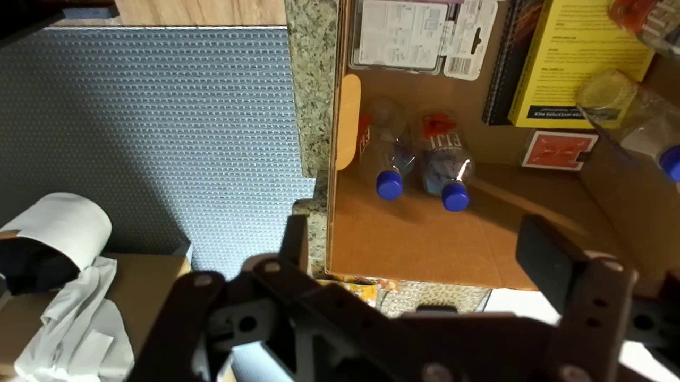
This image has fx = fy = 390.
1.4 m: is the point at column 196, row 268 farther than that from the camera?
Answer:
yes
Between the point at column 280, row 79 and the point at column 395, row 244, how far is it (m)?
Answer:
1.14 m
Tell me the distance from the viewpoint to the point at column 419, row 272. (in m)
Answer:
0.44 m
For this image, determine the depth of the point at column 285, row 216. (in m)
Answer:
1.92 m
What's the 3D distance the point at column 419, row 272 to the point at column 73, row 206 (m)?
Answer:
1.91 m
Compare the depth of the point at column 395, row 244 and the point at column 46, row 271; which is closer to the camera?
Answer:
the point at column 395, row 244
